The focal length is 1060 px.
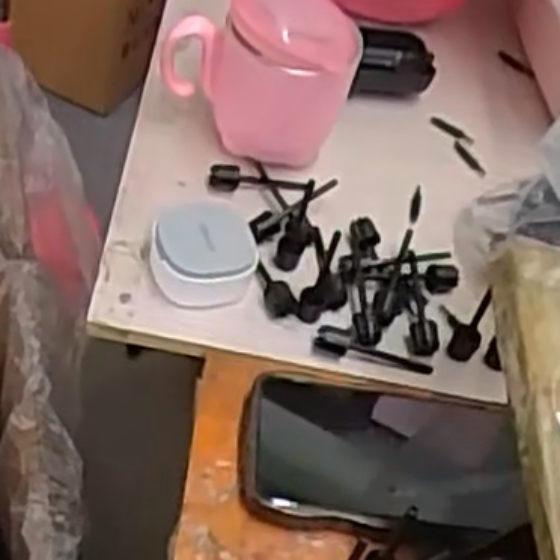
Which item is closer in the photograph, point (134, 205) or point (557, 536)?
point (557, 536)

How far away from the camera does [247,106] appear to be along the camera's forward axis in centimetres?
61.6

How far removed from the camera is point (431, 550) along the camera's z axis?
1.576 feet

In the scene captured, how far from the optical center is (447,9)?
2.460 ft

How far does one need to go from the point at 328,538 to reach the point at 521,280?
149 millimetres

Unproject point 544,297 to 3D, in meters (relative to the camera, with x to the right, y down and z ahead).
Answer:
(0.101, 0.007, 0.417)

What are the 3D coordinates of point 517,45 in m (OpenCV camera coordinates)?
(0.168, -0.167, 0.763)

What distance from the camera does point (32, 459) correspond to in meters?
0.778

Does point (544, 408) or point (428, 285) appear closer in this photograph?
point (544, 408)

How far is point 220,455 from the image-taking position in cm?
50.0

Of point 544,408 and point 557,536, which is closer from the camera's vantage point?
point 557,536

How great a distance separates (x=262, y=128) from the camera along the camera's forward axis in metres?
0.625

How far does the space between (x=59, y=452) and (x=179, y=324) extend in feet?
0.883

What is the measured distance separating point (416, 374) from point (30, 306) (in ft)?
1.402

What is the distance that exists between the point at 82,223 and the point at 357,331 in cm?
65.7

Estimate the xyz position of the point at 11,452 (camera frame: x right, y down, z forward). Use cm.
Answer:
(-20.1, 12.9, 78.0)

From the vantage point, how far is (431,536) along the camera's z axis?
19.12 inches

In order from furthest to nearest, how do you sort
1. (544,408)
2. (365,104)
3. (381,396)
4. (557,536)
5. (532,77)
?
(532,77)
(365,104)
(381,396)
(544,408)
(557,536)

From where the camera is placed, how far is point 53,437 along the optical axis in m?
0.788

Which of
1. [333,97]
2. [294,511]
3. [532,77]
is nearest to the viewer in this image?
[294,511]

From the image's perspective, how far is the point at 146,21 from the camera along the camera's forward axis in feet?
5.162

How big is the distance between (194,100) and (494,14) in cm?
23.3

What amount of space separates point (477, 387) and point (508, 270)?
151 mm
